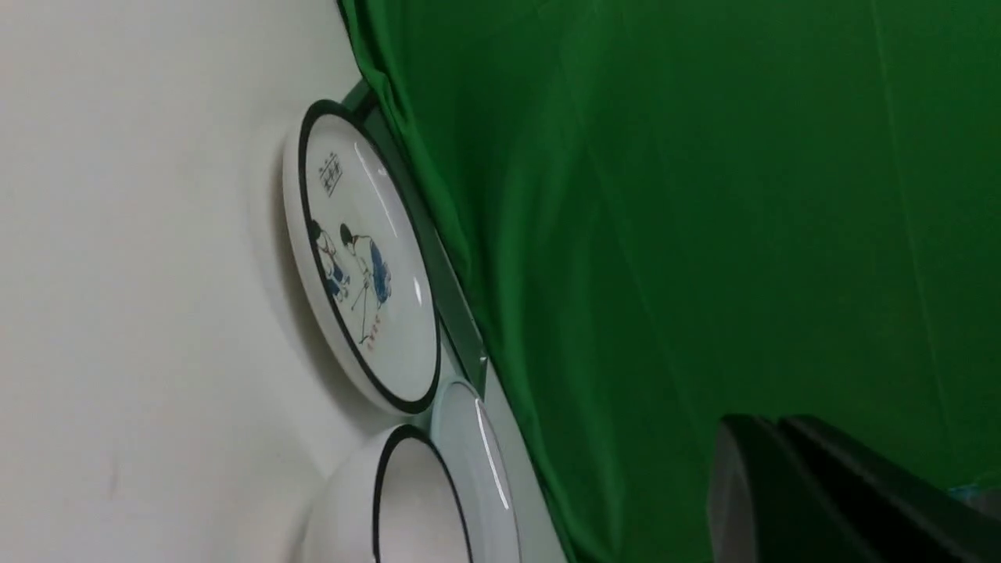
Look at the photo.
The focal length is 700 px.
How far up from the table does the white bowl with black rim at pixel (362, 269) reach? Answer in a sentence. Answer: I'd say 2.9 cm.
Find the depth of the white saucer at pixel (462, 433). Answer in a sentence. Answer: It's roughly 53.5 cm from the lens.
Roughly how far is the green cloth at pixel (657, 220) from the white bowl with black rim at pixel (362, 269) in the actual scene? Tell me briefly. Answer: About 30.9 cm apart.
